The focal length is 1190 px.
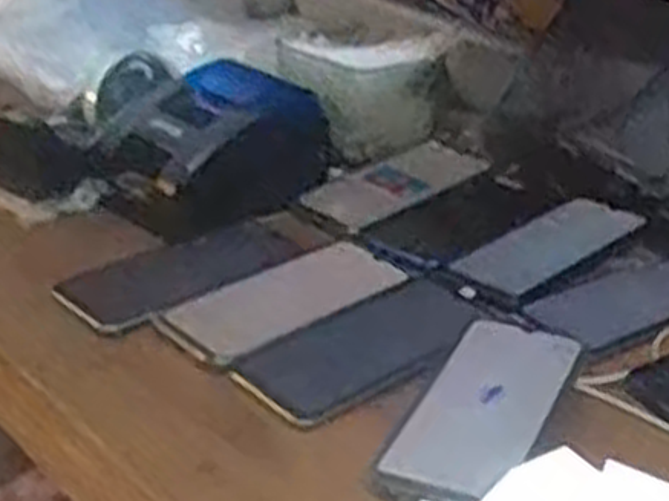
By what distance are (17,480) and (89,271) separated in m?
0.533

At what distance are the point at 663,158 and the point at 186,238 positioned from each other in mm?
449

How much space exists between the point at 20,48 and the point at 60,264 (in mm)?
433

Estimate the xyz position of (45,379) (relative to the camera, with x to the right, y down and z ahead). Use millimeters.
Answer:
(-183, 82, 775)

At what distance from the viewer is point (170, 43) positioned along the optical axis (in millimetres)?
999

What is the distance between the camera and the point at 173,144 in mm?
876

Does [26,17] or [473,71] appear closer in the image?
[473,71]

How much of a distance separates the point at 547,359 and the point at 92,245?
1.155 feet

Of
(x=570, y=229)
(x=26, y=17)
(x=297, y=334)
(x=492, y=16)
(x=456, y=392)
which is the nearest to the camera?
(x=456, y=392)

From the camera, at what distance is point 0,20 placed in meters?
1.228

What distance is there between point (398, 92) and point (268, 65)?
0.111 meters

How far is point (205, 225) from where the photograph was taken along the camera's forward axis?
35.09 inches

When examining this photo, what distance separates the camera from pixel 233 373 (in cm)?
74.0

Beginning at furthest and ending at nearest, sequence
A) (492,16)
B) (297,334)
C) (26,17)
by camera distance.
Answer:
(26,17), (492,16), (297,334)

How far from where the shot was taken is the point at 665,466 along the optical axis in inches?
25.50

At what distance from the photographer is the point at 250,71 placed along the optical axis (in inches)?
37.97

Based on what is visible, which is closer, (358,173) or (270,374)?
(270,374)

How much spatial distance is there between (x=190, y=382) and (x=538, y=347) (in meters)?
0.215

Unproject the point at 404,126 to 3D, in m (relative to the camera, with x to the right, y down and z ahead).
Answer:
(0.060, -0.105, 1.010)

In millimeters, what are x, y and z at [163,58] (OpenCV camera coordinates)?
(-139, -156, 991)

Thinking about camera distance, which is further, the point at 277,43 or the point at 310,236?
the point at 277,43

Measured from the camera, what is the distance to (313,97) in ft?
3.187

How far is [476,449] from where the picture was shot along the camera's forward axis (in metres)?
0.645
